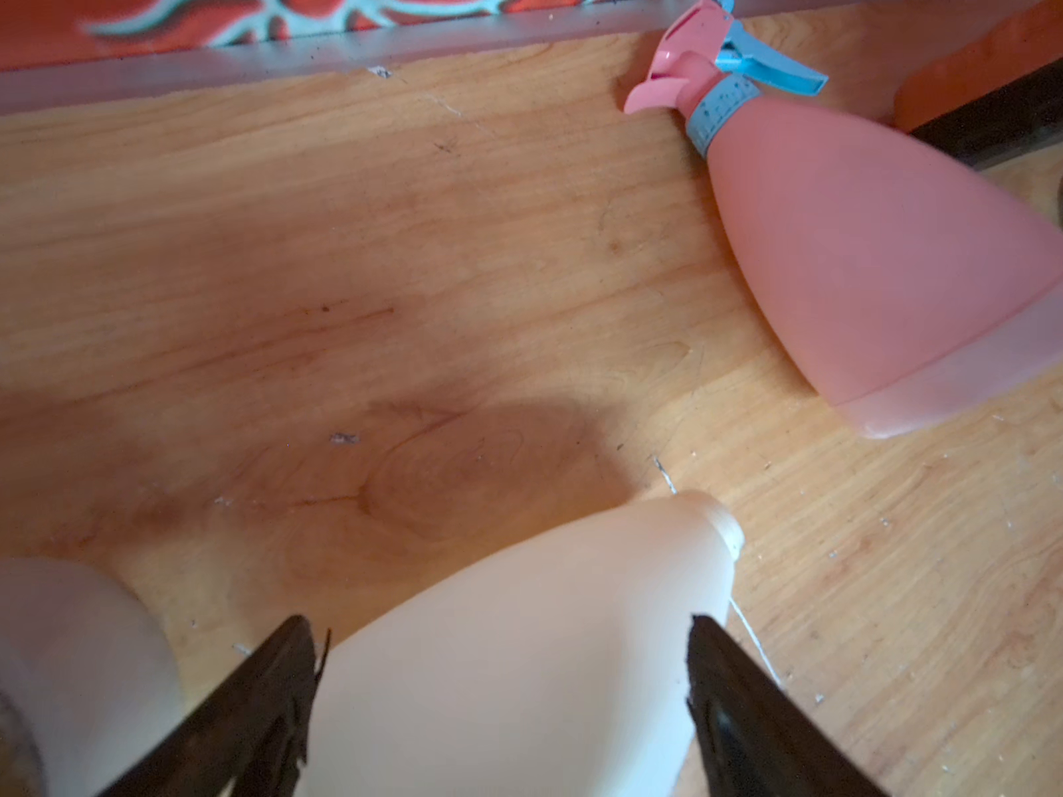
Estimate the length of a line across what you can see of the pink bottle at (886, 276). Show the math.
Actual size: about 17.6 cm
Edges: (632, 91), (1025, 377)
Size in the image = sqrt((1025 - 632)^2 + (377 - 91)^2) = 486 px
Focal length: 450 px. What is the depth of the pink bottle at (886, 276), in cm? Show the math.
Depth = focal length * actual size / size in the image = 450 * 17.6 / 486 = 16.3 cm
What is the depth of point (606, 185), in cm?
20.4
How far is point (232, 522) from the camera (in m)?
0.143
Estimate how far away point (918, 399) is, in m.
0.154
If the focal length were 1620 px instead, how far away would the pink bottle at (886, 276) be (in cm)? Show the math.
Depth = focal length * actual size / size in the image = 1620 * 17.6 / 486 = 58.7 cm
